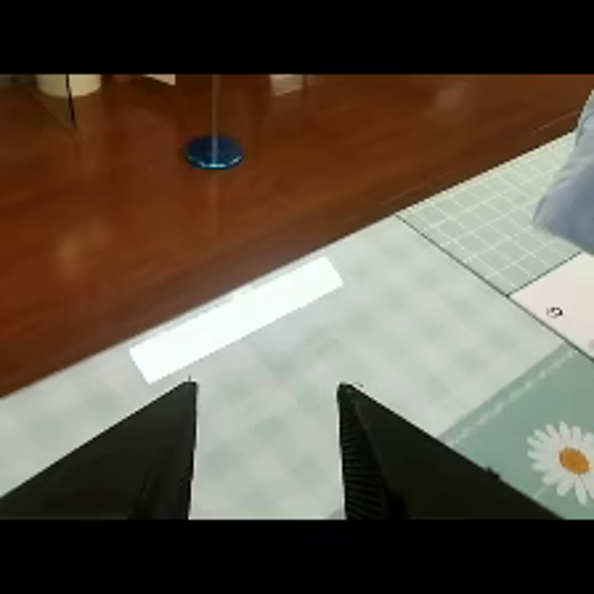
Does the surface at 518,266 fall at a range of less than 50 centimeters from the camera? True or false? false
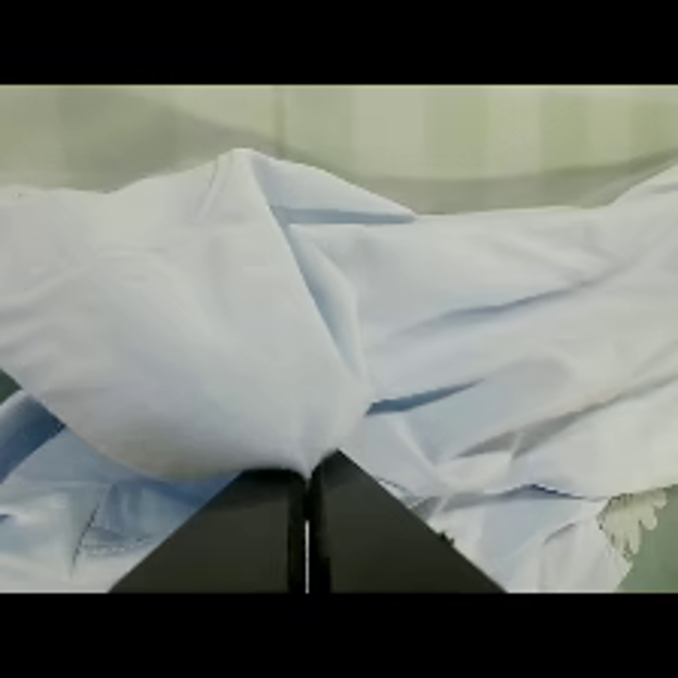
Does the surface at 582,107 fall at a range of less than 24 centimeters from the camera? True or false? false
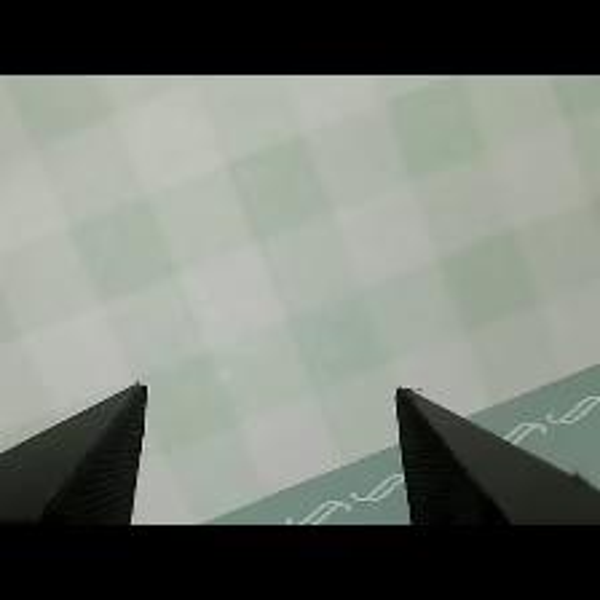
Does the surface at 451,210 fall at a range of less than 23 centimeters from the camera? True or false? false
